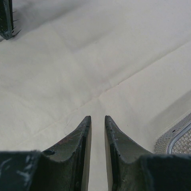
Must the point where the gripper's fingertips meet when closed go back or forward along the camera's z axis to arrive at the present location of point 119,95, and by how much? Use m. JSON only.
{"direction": "forward", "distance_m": 0.129}

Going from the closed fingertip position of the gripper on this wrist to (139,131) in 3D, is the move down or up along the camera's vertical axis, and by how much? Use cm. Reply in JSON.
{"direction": "down", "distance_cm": 3.4}

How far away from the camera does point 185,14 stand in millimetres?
323

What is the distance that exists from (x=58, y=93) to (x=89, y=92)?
0.160 ft

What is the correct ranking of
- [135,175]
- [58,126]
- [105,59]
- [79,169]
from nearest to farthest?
[135,175], [79,169], [58,126], [105,59]

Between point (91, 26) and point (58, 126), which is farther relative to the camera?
point (91, 26)

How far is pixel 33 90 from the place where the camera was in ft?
0.90

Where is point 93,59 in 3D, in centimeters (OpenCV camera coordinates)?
(-0.3, -6.1, 29.1)

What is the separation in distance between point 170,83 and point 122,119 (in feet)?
0.35

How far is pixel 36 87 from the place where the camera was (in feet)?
0.90

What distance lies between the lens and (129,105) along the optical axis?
27.4 cm

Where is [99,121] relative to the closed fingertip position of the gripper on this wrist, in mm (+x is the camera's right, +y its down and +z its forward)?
(4, 19, 117)

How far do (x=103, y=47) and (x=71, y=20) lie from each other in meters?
0.07

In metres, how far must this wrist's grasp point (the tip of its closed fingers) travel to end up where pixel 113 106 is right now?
0.13

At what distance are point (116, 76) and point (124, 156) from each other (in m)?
0.23

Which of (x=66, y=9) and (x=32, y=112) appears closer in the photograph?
(x=32, y=112)

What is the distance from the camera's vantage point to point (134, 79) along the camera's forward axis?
28.6 centimetres

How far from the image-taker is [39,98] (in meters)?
0.27

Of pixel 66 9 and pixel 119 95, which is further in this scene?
pixel 66 9

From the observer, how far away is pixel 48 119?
0.26m

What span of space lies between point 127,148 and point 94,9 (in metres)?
0.30

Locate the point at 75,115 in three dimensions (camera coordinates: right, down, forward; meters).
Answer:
(-0.031, 0.030, 0.267)

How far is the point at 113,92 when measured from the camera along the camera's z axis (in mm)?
278

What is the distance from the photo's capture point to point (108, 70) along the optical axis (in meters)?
0.29

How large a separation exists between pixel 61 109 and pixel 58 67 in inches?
2.74

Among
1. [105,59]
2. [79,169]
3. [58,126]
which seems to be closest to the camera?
[79,169]

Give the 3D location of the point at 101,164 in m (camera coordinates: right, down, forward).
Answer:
(0.009, 0.101, 0.251)
